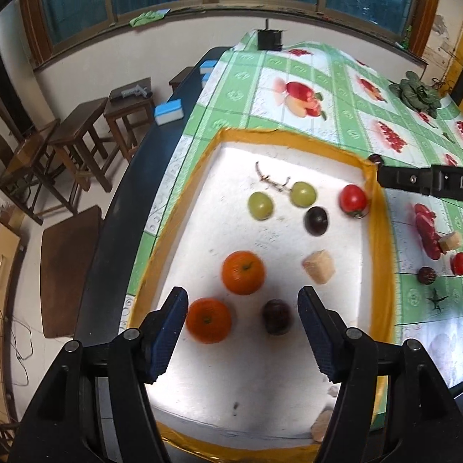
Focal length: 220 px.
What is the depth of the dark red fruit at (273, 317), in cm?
16.7
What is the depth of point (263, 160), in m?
0.25
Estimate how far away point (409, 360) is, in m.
0.05
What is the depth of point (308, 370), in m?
0.15
